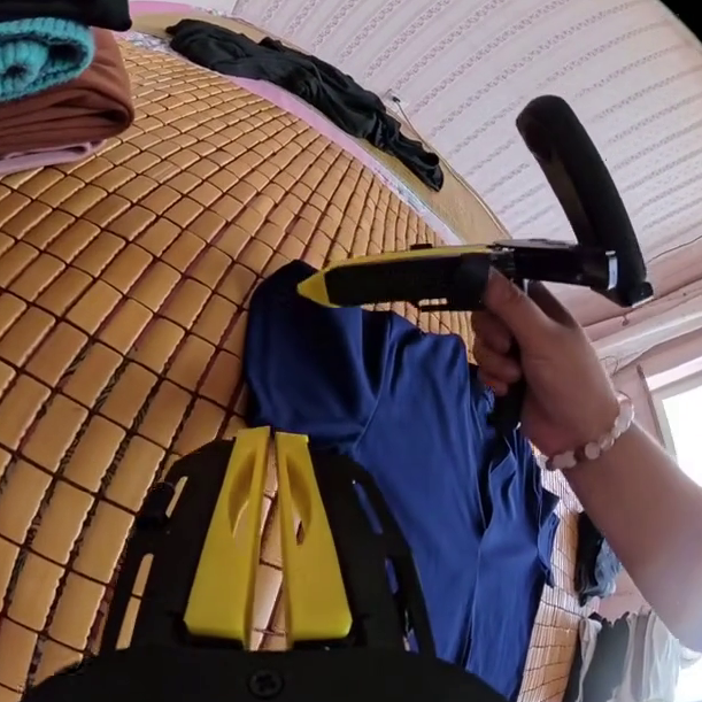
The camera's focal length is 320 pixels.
Which object, the surface at [542, 477] or the surface at [269, 265], has more distance to the camera? -> The surface at [542, 477]
Which object, the surface at [440, 476] or the surface at [84, 634], has more distance to the camera? -> The surface at [440, 476]
Determine the distance from the surface at [533, 622] to the surface at [440, 476]. Answer in millimetres. -> ~398mm
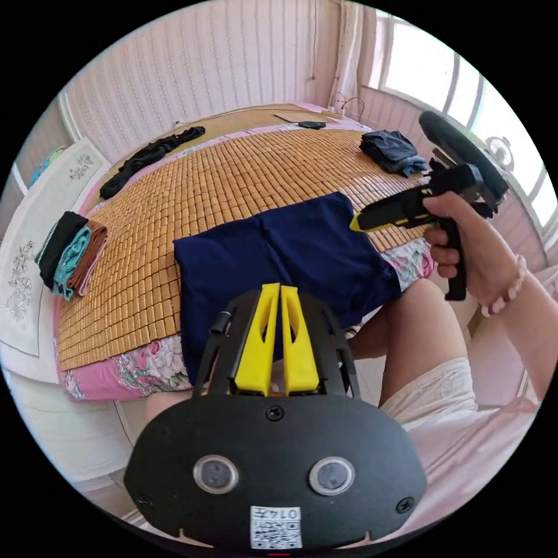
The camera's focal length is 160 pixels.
Which object, the surface at [170, 218] or the surface at [341, 238], has more distance to the camera? -> The surface at [170, 218]
Which object, the surface at [262, 232] or the surface at [185, 181], has more distance to the camera? -> The surface at [185, 181]
Determine the distance from the surface at [193, 179] to the surface at [341, 238]. Answer in millimetres. -> ~633mm
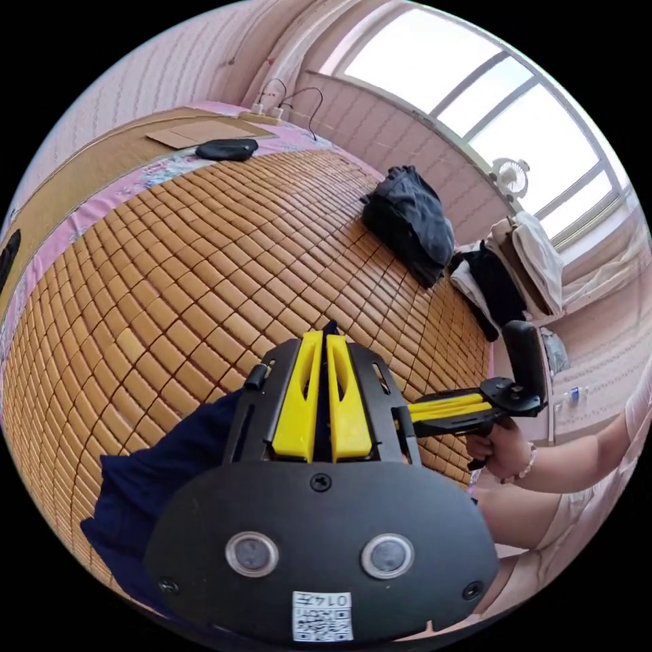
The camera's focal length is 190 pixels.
Which object, the surface at [193, 294] or the surface at [383, 222], has more distance to the camera? -> The surface at [383, 222]
Which object, the surface at [334, 260] or the surface at [355, 449], has more distance to the camera? -> The surface at [334, 260]
Determine the distance from the surface at [355, 449] to the surface at [257, 220]. Answer in millimetres. -> ~371mm
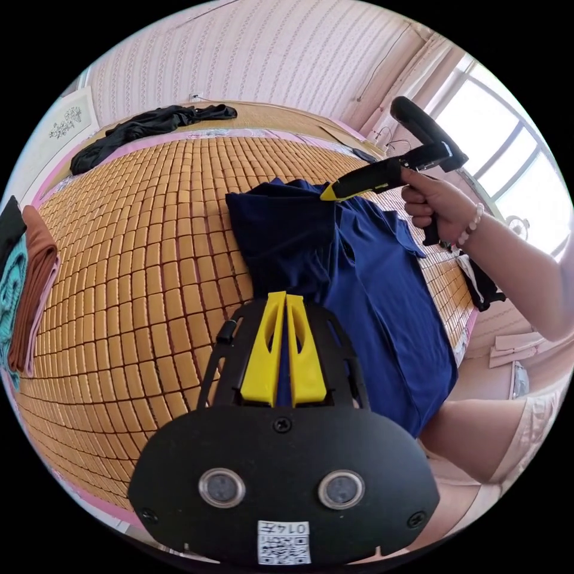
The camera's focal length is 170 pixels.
Which object, the surface at [210, 269] or the surface at [411, 255], has more distance to the camera? -> The surface at [411, 255]
Which object, the surface at [411, 383] or the surface at [399, 253], has more distance to the camera? -> The surface at [399, 253]
Determine the distance from the surface at [411, 383] to the surface at [207, 277]. Answer in millimetres. -> ~439mm
